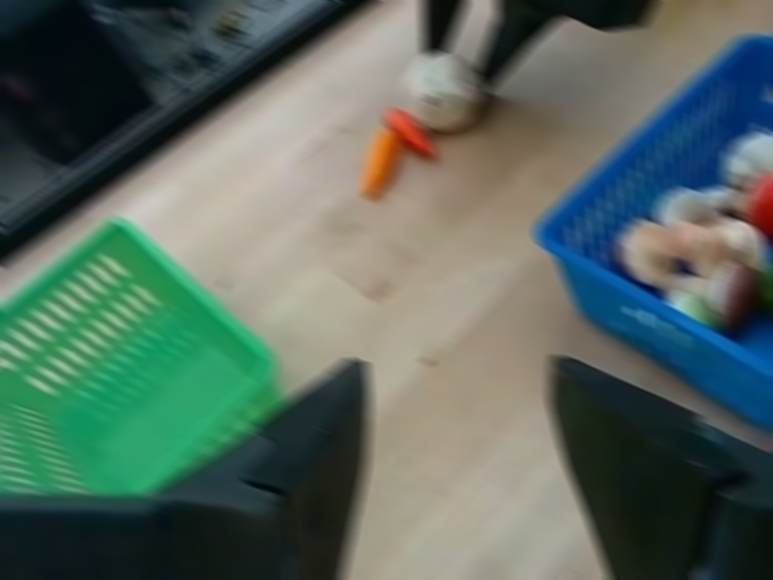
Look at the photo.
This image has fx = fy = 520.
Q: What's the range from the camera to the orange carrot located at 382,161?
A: 322 millimetres
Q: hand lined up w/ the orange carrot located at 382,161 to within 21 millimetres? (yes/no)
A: No
